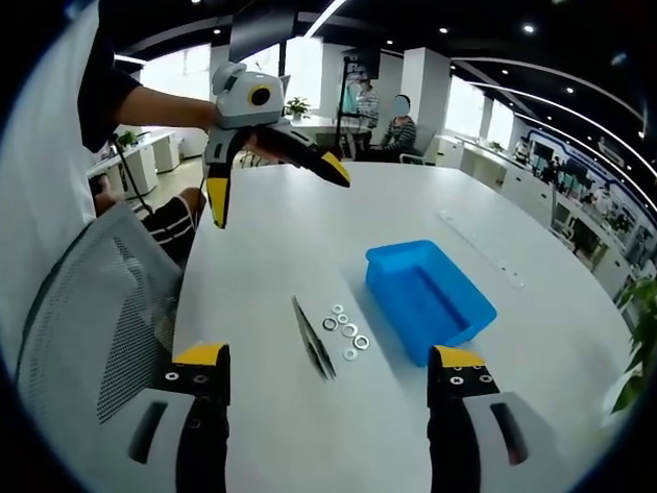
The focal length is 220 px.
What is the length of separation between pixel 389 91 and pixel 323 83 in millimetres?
1380

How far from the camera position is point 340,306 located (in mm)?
282

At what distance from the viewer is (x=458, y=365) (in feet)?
0.259

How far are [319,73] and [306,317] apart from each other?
453.9 centimetres

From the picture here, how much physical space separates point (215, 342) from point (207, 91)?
4.611 m

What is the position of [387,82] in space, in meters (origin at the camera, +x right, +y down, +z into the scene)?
(1.206, -3.403, 3.530)

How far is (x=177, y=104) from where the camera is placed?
0.682 ft

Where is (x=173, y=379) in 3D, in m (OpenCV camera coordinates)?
(-0.065, 0.055, 0.062)

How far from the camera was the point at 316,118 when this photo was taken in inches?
115.35

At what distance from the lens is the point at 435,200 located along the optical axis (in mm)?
602

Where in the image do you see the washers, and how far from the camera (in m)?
(345, 333), 0.249 m

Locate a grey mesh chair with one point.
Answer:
(91, 309)

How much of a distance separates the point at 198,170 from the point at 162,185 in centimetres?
67.3

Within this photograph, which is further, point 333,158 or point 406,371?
point 333,158

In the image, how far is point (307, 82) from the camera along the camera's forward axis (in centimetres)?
332.9

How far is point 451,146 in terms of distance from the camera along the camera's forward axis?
2.699 m

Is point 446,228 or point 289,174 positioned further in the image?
point 289,174

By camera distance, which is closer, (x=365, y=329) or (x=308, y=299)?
(x=365, y=329)

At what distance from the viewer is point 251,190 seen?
1.880ft
